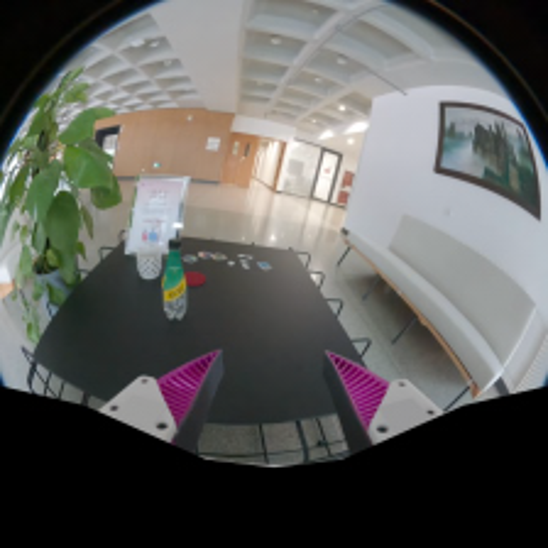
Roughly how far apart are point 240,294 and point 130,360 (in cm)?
41.0

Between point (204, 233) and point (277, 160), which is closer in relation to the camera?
point (204, 233)

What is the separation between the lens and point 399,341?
125.7 centimetres

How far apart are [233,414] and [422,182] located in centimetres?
273.7

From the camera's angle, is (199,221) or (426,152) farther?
(199,221)

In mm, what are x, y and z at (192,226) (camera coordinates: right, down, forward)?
(-1064, -609, 2587)

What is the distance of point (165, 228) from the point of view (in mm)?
762

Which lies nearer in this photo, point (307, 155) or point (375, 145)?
point (375, 145)

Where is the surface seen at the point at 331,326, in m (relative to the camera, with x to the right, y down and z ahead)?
(0.177, 0.165, 0.635)

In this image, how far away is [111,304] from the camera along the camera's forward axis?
46.4 centimetres

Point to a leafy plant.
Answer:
(50,184)

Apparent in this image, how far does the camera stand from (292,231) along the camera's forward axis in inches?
131.25

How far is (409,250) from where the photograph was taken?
1943 mm

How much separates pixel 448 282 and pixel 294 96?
548.1cm

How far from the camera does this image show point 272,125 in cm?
588.1

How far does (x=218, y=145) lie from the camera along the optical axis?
18.442 ft

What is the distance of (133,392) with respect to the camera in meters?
0.073

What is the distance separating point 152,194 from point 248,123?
22.238 feet
